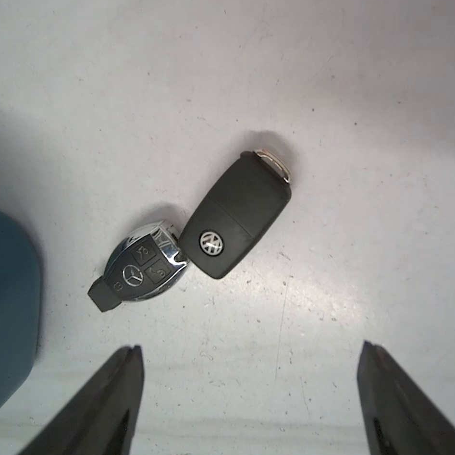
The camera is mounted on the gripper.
Query: Tell me the width of the black car key at x=247, y=198 in the real world. Reply in plain English.
Result: Somewhere near 3.2 centimetres.
Query: Figure out the length of the black car key at x=247, y=198. Reply in plain English.
Result: Maybe 6.5 centimetres.
